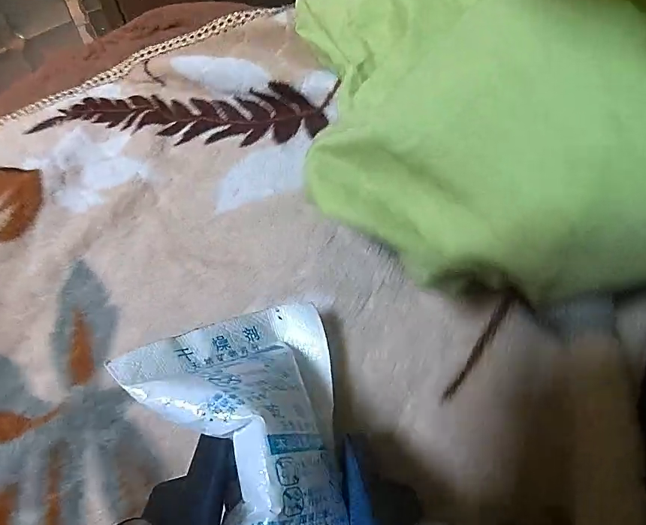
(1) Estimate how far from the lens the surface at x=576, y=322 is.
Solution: 11.3 cm
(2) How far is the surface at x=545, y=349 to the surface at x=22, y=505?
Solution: 18.0 cm
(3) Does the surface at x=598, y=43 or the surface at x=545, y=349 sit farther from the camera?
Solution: the surface at x=545, y=349
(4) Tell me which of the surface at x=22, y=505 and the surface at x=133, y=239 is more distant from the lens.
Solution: the surface at x=133, y=239
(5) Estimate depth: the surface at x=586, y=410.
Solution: 9.8 cm
